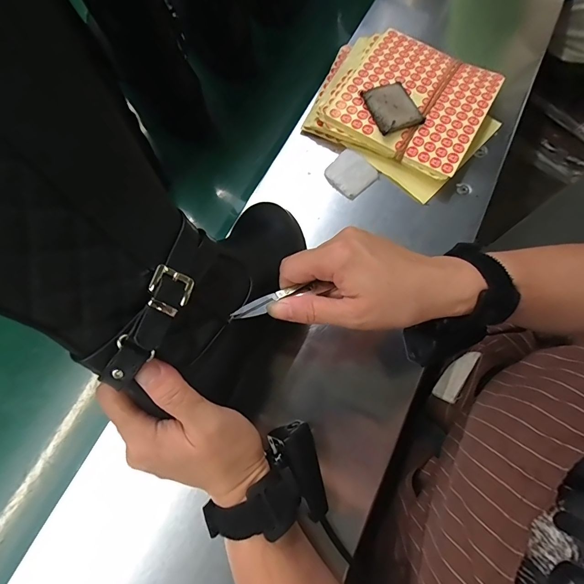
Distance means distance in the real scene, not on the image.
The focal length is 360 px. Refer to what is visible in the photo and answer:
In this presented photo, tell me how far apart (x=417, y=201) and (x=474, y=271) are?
0.173m

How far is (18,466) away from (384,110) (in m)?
0.520

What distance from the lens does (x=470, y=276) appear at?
0.253m

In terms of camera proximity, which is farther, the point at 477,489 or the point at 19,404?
the point at 19,404

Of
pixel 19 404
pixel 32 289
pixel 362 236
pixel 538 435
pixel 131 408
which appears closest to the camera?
pixel 32 289

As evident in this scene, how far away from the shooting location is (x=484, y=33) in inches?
27.67

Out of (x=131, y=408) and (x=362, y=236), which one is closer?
(x=131, y=408)

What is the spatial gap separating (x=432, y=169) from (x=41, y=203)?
36.7 cm

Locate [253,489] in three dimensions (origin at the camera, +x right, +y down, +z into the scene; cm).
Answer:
(-2.5, 13.0, 23.7)

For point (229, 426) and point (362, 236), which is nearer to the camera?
point (229, 426)

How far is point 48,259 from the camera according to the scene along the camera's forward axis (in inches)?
6.86

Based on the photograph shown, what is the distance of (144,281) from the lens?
21.0cm

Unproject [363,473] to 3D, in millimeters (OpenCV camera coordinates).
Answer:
(66, 166, 329)

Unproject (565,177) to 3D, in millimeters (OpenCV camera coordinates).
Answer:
(589, -247, 771)

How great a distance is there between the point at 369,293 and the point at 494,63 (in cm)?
78.1

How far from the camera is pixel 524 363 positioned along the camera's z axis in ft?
0.911

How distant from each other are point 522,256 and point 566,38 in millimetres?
663

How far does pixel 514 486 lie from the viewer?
19.2 cm

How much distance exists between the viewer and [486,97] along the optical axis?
416mm

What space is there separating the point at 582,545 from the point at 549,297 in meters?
0.159

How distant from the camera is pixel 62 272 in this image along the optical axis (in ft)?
0.589

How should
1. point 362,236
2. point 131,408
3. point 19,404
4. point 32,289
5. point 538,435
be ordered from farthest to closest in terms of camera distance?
point 19,404, point 362,236, point 131,408, point 538,435, point 32,289

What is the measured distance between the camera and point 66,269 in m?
0.180
